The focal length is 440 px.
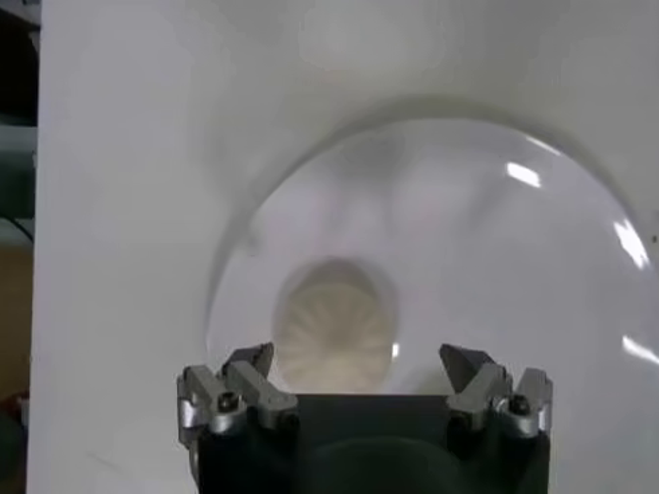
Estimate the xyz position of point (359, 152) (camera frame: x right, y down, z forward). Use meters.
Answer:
(0.020, -0.063, 0.294)

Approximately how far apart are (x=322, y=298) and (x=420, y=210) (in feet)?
0.301

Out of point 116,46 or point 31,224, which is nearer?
point 116,46

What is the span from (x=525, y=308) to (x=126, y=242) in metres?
0.287

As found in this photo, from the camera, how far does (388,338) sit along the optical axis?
0.306 metres

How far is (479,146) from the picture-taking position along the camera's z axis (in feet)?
0.979

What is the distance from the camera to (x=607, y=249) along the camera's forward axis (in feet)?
1.003

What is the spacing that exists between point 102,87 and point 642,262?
398 mm

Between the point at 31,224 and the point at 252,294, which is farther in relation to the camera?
the point at 31,224

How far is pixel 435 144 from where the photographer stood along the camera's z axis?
297 millimetres

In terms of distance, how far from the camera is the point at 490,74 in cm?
31.7

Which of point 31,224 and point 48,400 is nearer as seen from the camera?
point 48,400

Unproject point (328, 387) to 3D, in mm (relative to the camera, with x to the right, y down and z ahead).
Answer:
(-1, 96, 300)

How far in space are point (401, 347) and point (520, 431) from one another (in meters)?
0.170

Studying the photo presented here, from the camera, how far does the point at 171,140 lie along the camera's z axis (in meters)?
0.310

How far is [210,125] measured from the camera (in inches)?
12.22

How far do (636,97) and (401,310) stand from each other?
0.237 meters

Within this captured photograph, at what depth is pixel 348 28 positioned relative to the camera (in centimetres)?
31.3

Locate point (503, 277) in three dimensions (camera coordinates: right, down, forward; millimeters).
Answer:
(126, 22, 313)

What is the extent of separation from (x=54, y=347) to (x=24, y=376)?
0.851 metres

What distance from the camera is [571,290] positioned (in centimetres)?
31.2
